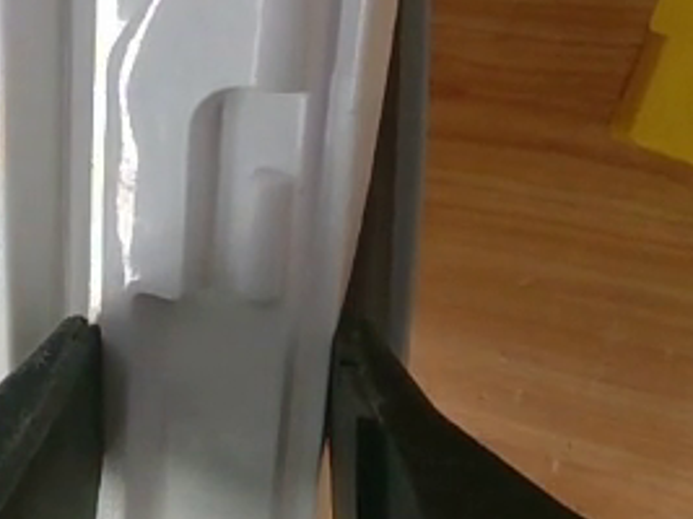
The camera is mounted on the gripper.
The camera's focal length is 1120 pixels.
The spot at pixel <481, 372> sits 30 cm from the camera.
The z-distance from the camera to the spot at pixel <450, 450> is 10 cm.
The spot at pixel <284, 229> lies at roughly 13 cm from the camera.
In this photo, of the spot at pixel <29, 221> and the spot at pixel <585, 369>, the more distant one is the spot at pixel <585, 369>.
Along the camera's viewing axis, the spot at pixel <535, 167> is 28 cm out.
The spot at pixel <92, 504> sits 13 cm from the camera.
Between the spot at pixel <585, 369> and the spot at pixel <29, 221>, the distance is 18 cm.
